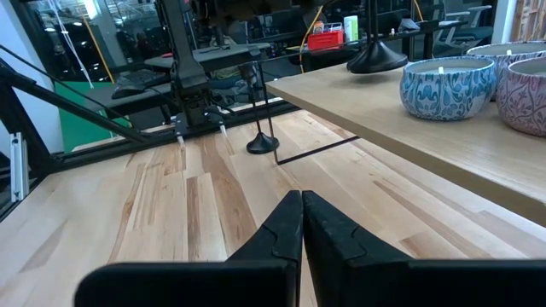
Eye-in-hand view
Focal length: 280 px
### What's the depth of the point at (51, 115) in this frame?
about 7.8 feet

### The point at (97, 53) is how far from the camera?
about 10.6 feet

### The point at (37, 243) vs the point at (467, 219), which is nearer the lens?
the point at (467, 219)

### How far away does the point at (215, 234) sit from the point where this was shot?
about 1.2 feet

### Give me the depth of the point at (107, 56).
about 10.7 feet

